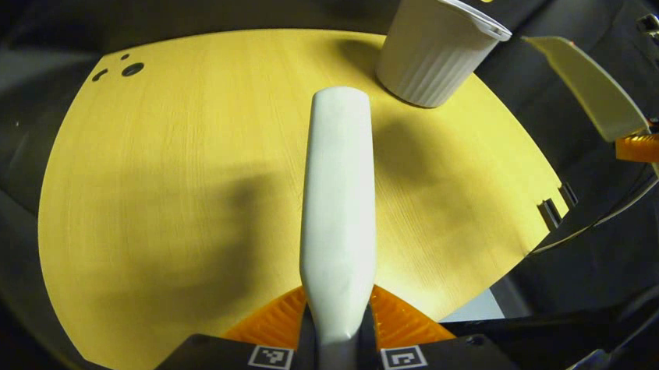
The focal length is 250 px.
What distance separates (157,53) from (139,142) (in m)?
0.26

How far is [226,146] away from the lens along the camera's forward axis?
27.3 centimetres

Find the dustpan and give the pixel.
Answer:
[588,86]

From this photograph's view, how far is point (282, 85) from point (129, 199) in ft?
0.92

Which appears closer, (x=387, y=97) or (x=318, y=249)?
(x=318, y=249)

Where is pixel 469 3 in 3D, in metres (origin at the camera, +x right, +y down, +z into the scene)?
(0.358, -0.522, 0.395)

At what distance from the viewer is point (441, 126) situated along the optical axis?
1.317 ft

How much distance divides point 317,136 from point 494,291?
1.37 meters

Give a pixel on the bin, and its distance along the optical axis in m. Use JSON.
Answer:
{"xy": [436, 47], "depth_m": 0.298}

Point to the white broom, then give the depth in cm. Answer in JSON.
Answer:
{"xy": [338, 199], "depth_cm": 11.1}

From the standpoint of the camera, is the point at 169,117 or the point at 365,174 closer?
the point at 365,174

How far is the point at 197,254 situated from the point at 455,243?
0.30 metres

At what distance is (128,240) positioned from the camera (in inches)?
7.35

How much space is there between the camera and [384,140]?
13.67 inches

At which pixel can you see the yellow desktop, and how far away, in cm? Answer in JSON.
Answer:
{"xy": [164, 184], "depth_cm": 22.9}

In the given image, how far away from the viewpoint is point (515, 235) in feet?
1.04

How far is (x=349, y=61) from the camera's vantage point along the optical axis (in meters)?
0.44

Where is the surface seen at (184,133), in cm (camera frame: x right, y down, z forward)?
(-18.0, -7.0, 26.6)

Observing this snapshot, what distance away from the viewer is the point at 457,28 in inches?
9.86

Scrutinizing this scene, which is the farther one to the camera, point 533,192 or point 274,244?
point 533,192

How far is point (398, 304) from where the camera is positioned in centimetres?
10.7
